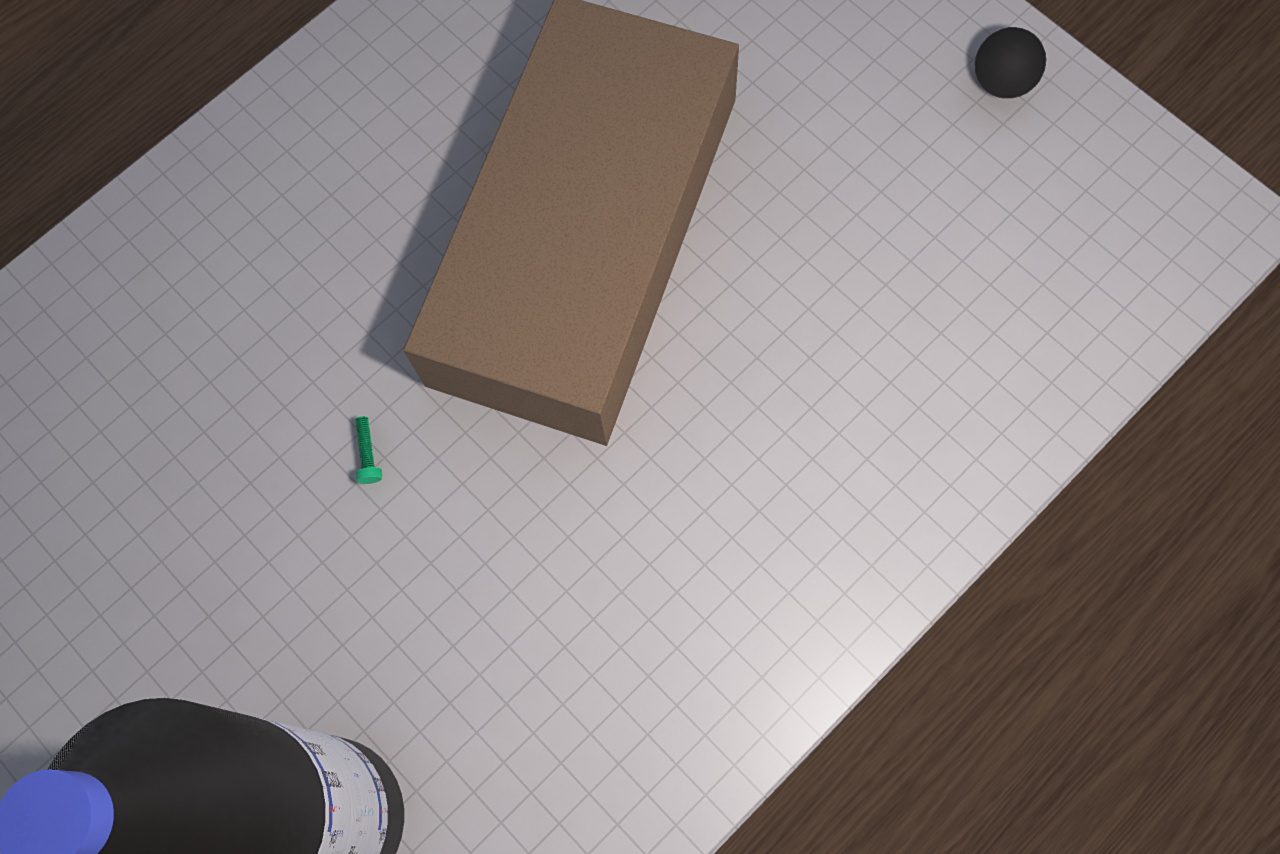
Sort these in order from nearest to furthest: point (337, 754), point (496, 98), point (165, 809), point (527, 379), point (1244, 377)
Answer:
point (165, 809)
point (337, 754)
point (527, 379)
point (496, 98)
point (1244, 377)

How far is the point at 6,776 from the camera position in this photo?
27.28 inches

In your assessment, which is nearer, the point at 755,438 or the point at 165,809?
the point at 165,809

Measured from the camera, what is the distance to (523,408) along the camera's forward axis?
2.366 ft

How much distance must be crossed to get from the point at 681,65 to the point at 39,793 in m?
0.525

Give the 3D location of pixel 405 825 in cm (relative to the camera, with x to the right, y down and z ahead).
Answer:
(-12.7, 21.5, 67.7)

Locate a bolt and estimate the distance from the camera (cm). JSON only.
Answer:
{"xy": [366, 454], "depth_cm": 73.0}

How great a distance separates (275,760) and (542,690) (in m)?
0.229

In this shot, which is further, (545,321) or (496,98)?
(496,98)

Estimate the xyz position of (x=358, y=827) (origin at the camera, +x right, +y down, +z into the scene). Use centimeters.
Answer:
(-13.1, 18.7, 58.4)

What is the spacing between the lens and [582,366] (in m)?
0.686

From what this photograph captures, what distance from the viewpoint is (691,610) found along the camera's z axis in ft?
2.318

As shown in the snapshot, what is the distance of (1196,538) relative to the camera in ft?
4.813

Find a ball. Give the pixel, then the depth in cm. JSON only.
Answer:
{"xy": [1010, 62], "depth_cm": 76.0}

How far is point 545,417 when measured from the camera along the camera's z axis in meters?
0.723

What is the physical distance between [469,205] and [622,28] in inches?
5.71

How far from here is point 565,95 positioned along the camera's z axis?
29.01 inches

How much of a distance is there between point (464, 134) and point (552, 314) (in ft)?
0.581

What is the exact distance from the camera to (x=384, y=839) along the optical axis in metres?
0.637
